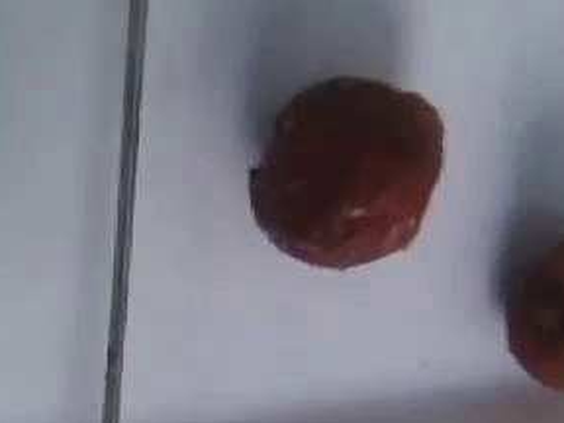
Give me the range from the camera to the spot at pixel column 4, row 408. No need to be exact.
6 in
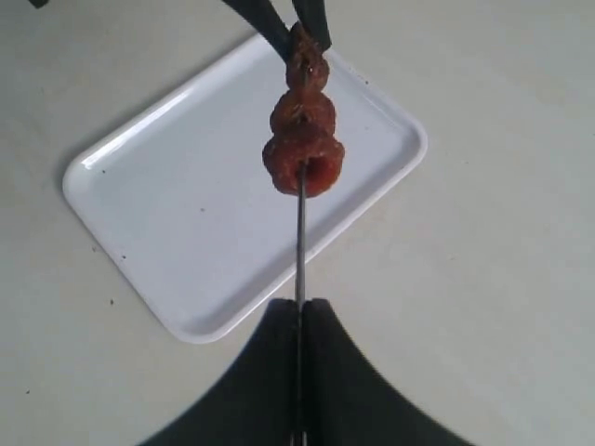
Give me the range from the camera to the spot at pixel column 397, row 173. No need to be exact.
15 in
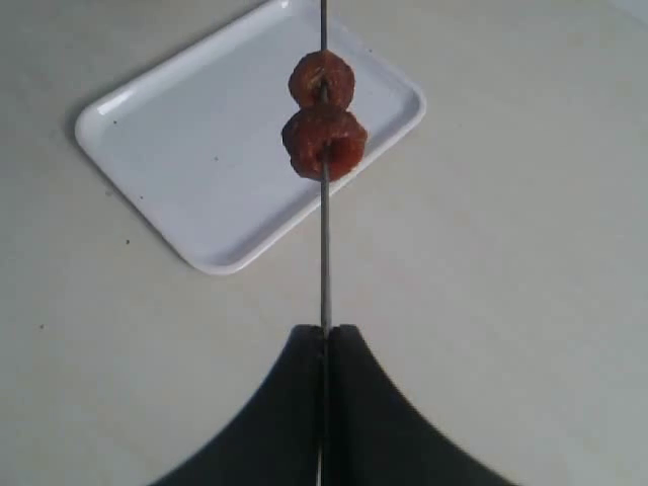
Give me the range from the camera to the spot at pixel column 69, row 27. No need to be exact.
18 in
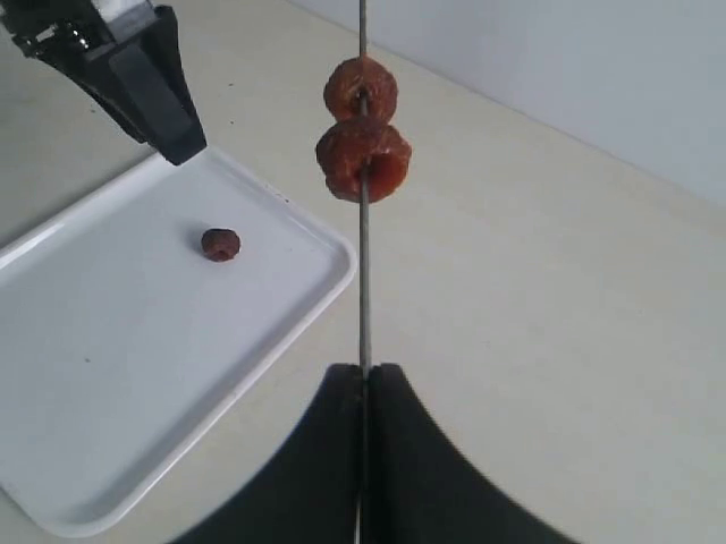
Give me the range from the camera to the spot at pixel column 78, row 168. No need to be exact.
18 in
